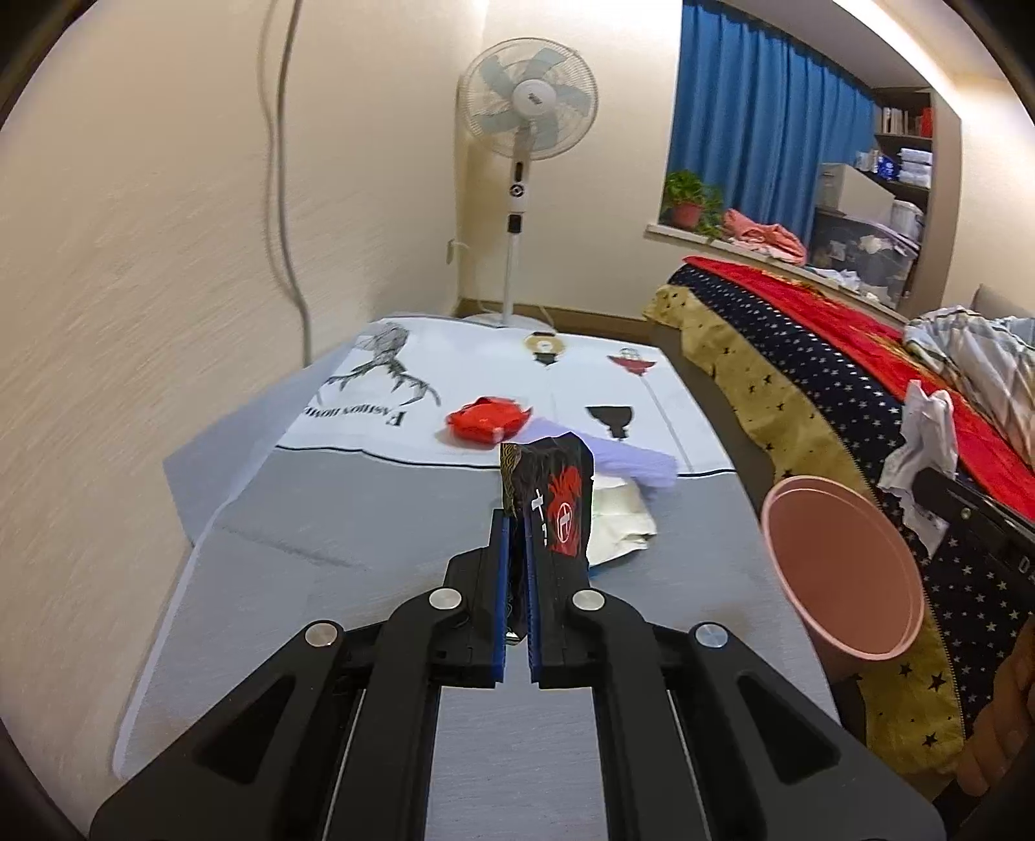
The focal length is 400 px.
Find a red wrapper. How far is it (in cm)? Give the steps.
Position in the image: (486, 418)
Edges: (446, 421), (526, 421)
Size in the image = 526 − 446 = 80 px
Real size ≈ 7.9 cm
Distance = focal length × real size / size in the image = 400 × 7.9 / 80 = 39.5 cm
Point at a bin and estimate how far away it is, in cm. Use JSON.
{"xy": [841, 570], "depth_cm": 36.6}
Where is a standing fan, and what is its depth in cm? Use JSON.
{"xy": [528, 130], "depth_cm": 101.2}
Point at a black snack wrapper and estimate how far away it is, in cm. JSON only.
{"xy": [557, 502], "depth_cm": 14.0}
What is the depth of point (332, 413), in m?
0.405
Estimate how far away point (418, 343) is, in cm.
55.0
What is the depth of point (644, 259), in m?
1.501
